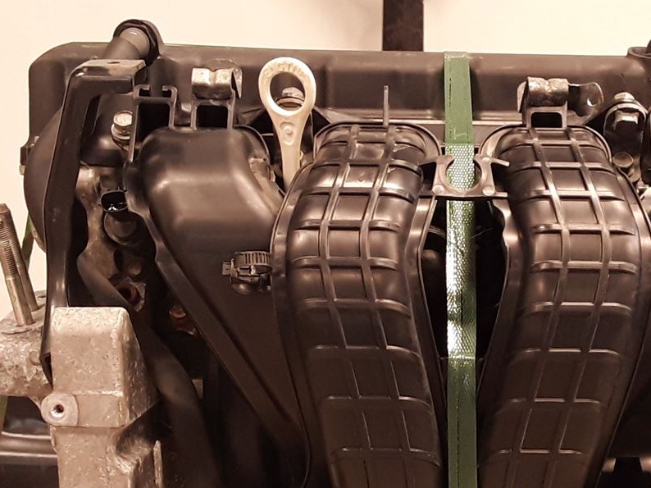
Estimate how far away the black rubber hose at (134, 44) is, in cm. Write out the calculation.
Edge pixels: (100, 55), (159, 55)
Real span ~ 4.1 cm
Span in pixels = 159 - 100 = 59 px
Focal length ~ 1360 px
Depth = focal length * real span / span in pixels = 1360 * 4.1 / 59 = 94.5 cm
